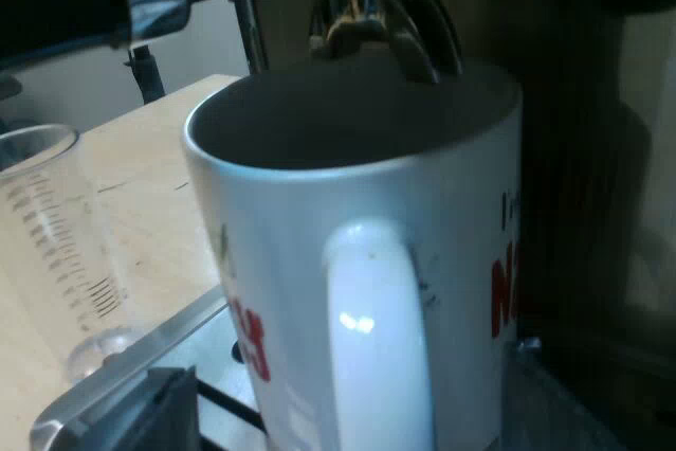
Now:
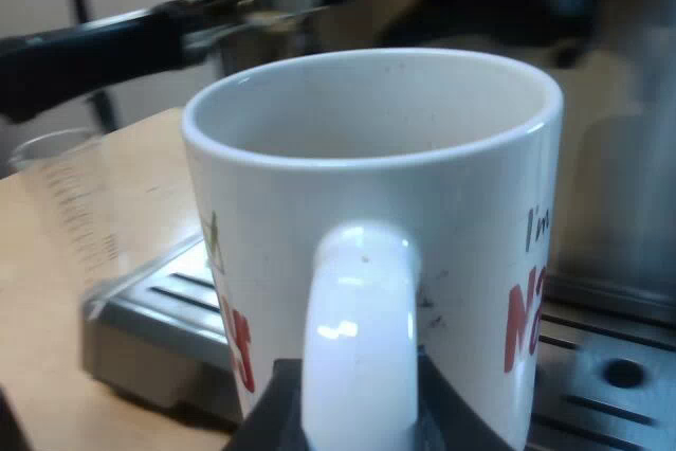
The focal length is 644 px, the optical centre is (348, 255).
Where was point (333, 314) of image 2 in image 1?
moved
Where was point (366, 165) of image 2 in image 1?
moved
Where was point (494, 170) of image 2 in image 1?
moved
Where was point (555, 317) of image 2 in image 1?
out of view
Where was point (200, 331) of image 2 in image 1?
out of view
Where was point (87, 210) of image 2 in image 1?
[72, 241]
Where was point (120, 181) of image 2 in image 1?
[152, 168]
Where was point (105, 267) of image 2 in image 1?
[105, 317]
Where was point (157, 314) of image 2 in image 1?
out of view
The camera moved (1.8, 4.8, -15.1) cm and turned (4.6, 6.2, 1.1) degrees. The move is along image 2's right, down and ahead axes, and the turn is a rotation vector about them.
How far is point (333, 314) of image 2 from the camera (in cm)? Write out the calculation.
In image 1: it moved, so can't triangulate
Depth: about 9.8 cm
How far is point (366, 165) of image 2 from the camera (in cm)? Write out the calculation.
In image 1: it moved, so can't triangulate
Depth: about 12.0 cm
